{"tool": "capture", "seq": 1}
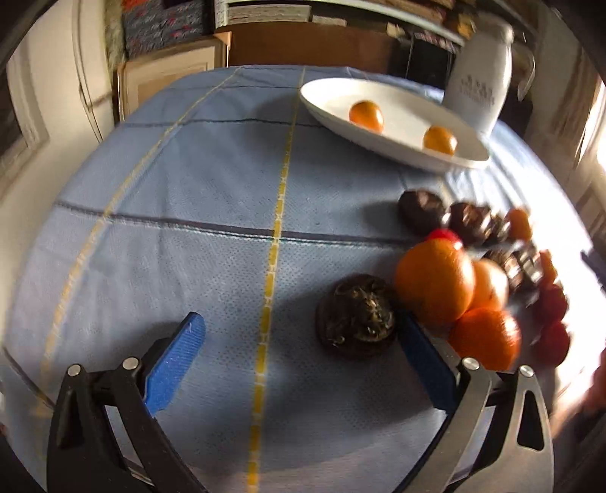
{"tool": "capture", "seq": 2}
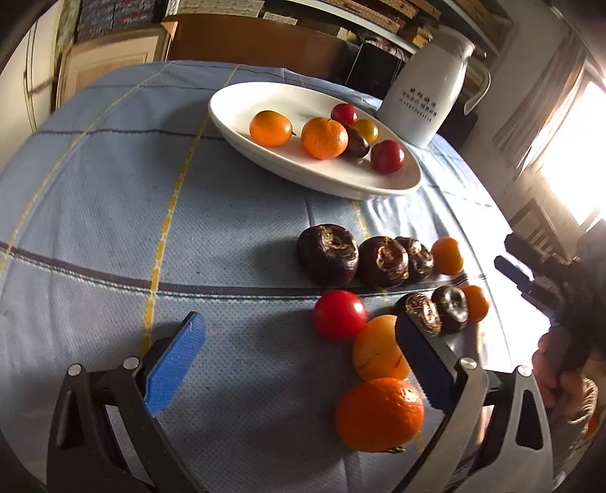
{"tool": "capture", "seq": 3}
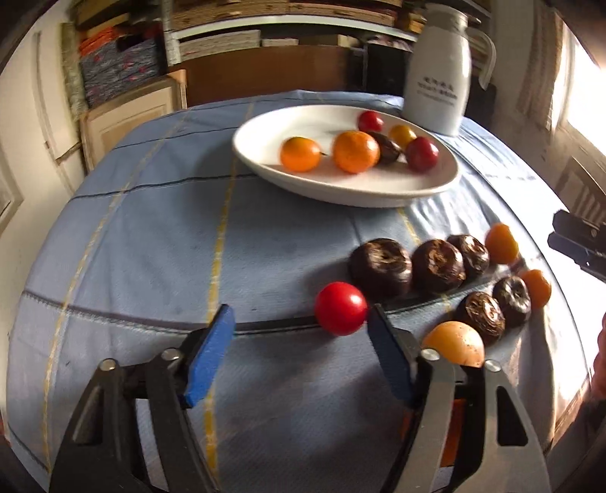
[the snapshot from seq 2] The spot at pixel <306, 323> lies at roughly 13.5 cm from the camera.
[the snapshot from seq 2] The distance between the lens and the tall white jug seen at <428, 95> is 33.3 cm.
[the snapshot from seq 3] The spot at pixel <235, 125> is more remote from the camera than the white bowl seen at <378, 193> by 19.8 cm.
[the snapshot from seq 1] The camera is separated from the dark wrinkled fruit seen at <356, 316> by 9.6 cm.
